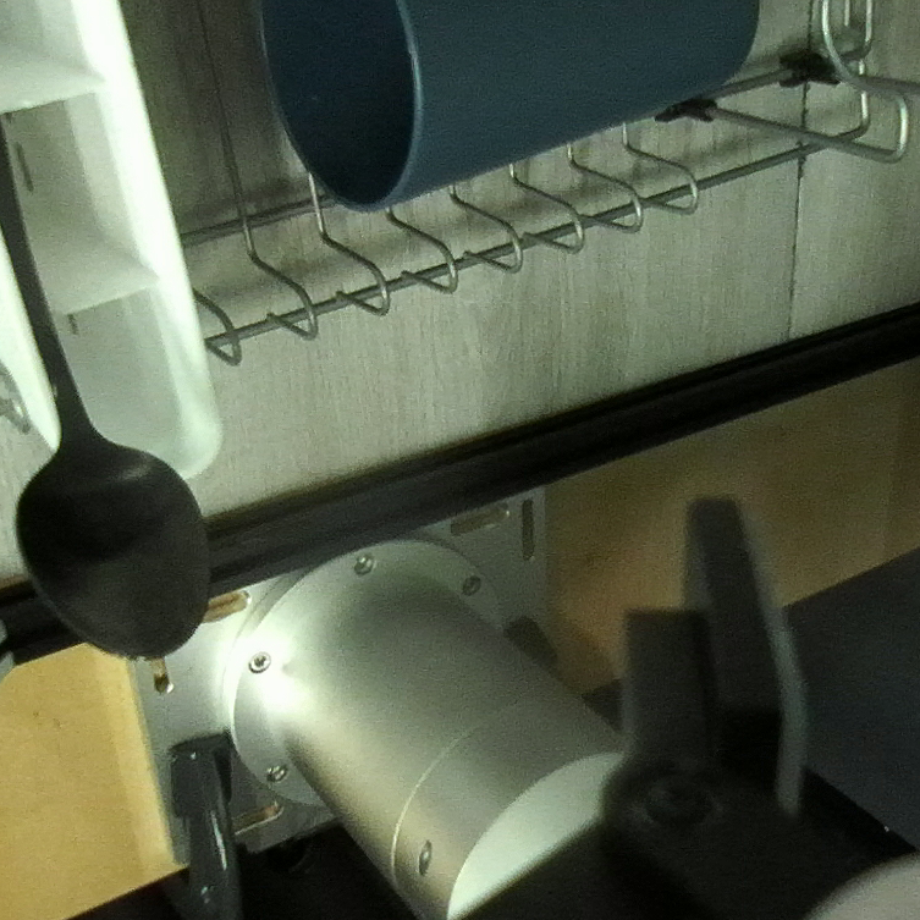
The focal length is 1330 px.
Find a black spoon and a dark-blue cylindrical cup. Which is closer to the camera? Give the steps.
Black spoon: at (111, 528), depth ≈ 30.1 cm
Dark-blue cylindrical cup: at (495, 18), depth ≈ 37.1 cm
Compare the depths: 30.1 < 37.1
Closer: black spoon
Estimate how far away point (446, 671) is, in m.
0.473
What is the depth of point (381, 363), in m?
0.508
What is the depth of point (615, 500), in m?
0.606
